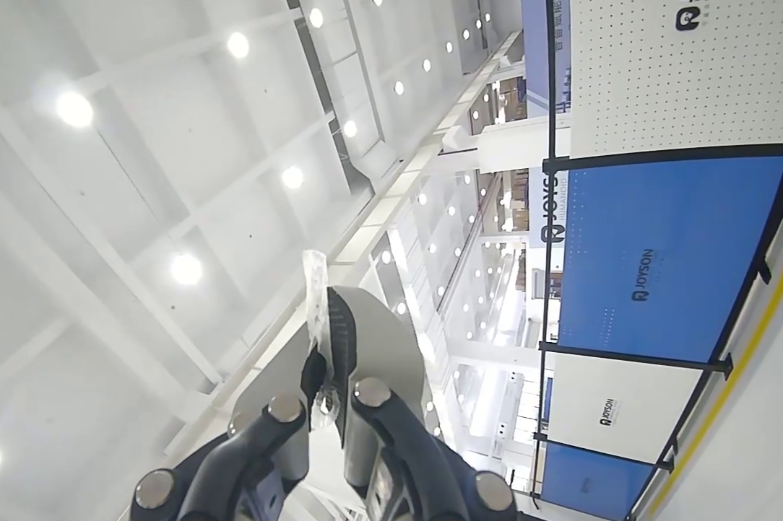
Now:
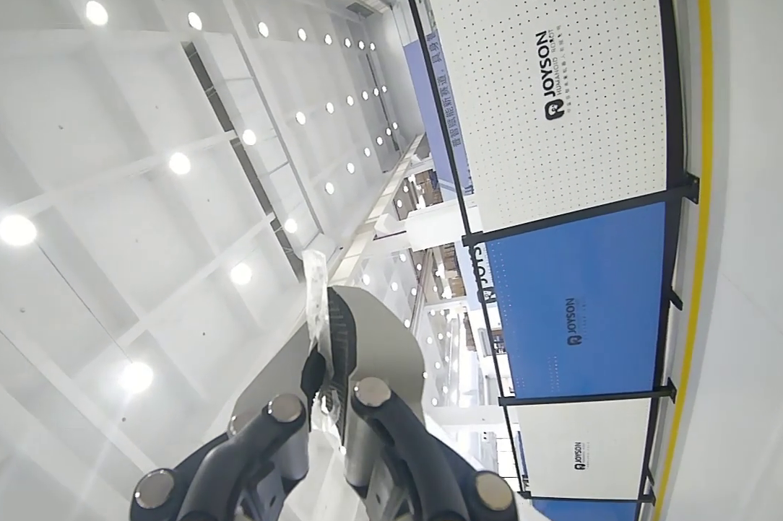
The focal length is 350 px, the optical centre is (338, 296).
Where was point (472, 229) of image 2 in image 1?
[558, 152]
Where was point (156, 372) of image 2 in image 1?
[204, 268]
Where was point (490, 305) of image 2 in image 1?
[555, 245]
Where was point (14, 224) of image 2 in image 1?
[71, 102]
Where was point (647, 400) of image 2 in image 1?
[698, 372]
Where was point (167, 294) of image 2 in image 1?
[219, 188]
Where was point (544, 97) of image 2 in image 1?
[678, 1]
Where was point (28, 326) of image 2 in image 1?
[91, 205]
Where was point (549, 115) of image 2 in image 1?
[680, 24]
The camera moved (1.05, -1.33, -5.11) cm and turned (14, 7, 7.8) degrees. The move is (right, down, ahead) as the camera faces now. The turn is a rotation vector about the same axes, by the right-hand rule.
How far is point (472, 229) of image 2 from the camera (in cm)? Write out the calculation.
Same point in image 1: (558, 152)
Lens distortion: too large to triangulate
Estimated depth ≈ 218.6 cm
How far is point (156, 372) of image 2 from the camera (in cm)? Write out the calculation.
Same point in image 1: (204, 268)
Lens distortion: small
Without the rotation = (204, 268) rotated by (-14, -7, -7.8) degrees = (153, 378)
Shift in y = 378 − 372 = 6 px, too small to triangulate
Estimated depth ≈ 429.9 cm
